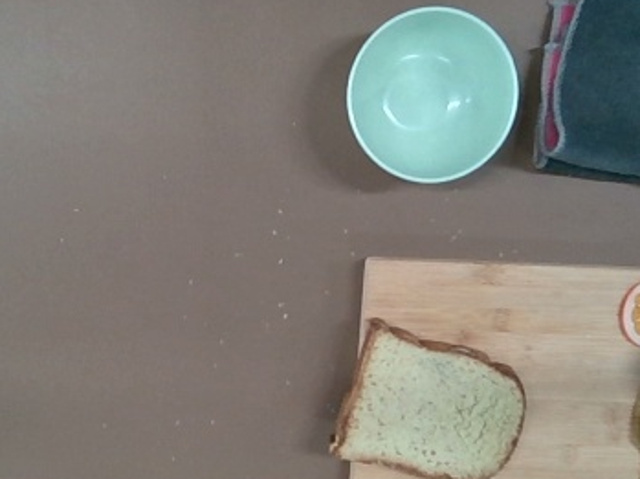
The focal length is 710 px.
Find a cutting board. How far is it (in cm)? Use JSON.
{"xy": [540, 318], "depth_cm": 56.6}
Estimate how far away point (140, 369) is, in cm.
58.7
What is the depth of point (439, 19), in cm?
49.4
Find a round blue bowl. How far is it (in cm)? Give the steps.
Location: (433, 74)
Endpoints: (432, 8), (432, 182)
Span in the image = 182 − 8 = 174 px
True span ≈ 12.1 cm
Distance = focal length × true span ÷ span in the image = 710 × 12.1 ÷ 174 = 49.4 cm
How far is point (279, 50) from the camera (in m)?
0.541
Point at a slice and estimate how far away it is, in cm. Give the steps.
Location: (433, 410)
Endpoints: (353, 387), (516, 438)
Span in the image = √((516 − 353)² + (438 − 387)²) = 171 px
True span ≈ 13.8 cm
Distance = focal length × true span ÷ span in the image = 710 × 13.8 ÷ 171 = 57.3 cm
